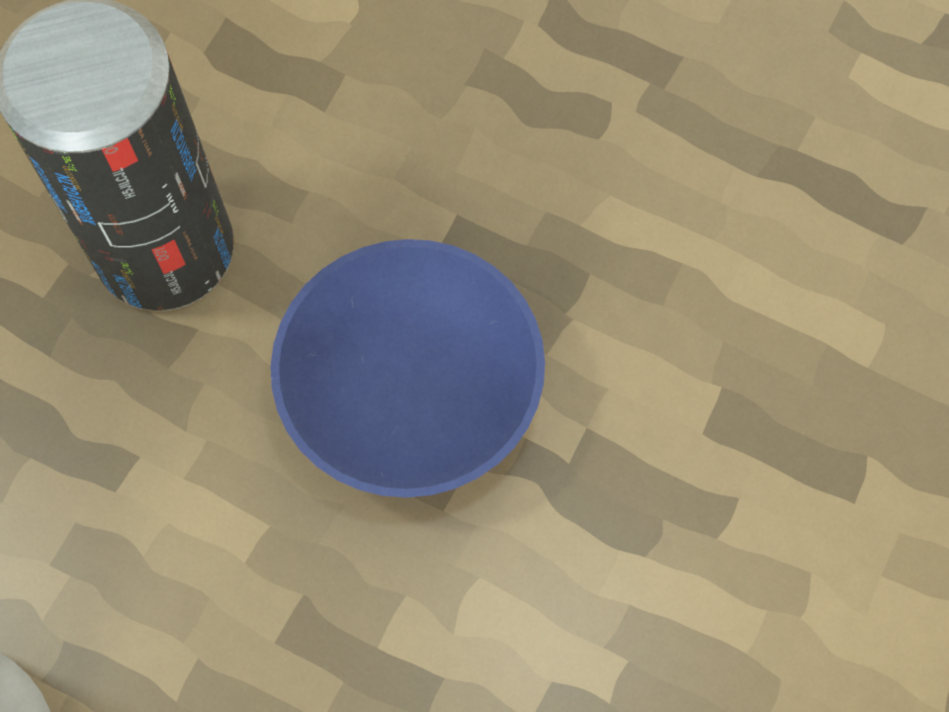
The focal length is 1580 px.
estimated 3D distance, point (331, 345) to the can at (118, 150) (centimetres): 12.8
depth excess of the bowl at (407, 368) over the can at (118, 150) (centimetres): 10.3
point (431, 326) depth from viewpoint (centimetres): 58.3
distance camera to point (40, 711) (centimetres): 52.5
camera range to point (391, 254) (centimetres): 56.9
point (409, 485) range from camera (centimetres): 54.4
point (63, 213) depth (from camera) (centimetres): 52.5
